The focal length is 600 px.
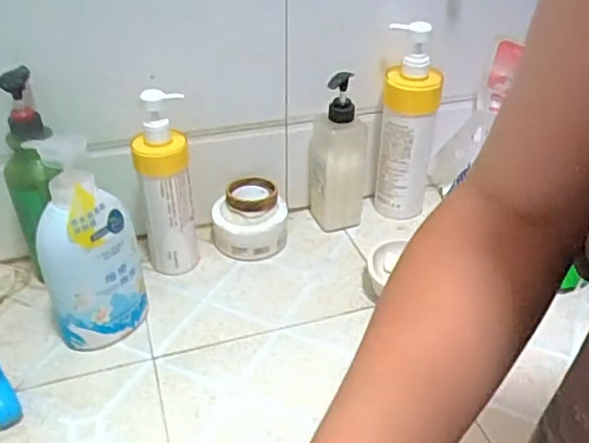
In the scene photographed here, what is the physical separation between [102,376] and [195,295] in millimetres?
154

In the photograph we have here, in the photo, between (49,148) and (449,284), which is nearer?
(449,284)

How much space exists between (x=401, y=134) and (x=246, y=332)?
0.360 meters

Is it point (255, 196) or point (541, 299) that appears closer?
point (541, 299)

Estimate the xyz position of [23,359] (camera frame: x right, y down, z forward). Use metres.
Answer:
(-0.304, 0.155, 0.676)

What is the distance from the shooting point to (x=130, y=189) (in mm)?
829

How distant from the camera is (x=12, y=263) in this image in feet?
2.666

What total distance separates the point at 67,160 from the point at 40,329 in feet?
0.798

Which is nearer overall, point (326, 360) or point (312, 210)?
point (326, 360)

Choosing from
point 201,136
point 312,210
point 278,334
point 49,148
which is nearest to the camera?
point 49,148

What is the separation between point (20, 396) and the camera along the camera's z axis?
25.10 inches

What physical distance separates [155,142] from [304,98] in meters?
0.658

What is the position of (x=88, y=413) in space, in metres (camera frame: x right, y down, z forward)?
(-0.211, 0.196, 0.618)

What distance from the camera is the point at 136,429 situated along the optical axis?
603mm

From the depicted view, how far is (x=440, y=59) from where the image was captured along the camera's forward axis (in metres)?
1.010

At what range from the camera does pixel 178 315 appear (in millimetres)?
732

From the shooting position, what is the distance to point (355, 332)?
0.724m

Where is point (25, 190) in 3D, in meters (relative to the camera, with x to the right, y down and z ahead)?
(-0.310, -0.035, 0.694)

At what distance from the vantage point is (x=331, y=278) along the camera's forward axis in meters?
0.805

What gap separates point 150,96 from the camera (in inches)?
26.59

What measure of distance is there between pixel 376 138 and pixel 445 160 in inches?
5.35

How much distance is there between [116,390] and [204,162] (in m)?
0.336

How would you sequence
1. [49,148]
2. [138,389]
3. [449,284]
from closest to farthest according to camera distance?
1. [449,284]
2. [49,148]
3. [138,389]
